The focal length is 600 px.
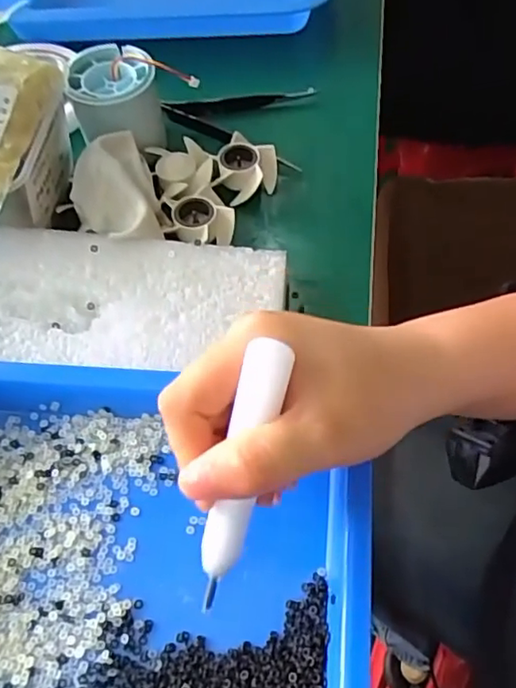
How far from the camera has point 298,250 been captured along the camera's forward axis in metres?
0.352

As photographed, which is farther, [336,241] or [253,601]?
[336,241]

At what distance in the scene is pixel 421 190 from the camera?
0.836 m

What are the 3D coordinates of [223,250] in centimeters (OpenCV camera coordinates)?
(-1.8, -4.8, 32.3)

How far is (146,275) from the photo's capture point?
12.50 inches

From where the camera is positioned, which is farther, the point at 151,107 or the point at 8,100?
the point at 151,107

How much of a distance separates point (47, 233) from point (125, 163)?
0.061 meters

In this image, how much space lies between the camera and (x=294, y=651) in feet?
0.757

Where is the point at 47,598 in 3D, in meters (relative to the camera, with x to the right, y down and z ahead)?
(-0.090, 0.110, 0.250)

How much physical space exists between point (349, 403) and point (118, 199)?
0.201m

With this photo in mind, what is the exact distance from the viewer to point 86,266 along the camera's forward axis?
1.048 ft

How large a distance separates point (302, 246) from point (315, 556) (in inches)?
7.11

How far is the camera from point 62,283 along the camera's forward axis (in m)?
0.316

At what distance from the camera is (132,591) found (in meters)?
0.250

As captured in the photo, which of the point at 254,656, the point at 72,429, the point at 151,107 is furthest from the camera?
the point at 151,107

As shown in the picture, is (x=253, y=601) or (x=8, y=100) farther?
(x=8, y=100)

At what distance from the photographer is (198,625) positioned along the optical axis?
24.1 cm

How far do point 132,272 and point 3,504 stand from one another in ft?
0.426

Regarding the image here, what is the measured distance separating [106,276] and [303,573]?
17.9 cm

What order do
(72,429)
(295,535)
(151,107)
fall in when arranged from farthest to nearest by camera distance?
(151,107), (72,429), (295,535)

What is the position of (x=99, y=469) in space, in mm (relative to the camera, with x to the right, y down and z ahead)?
(-75, 61, 282)

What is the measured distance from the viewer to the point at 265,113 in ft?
1.374

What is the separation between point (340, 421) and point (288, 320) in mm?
41
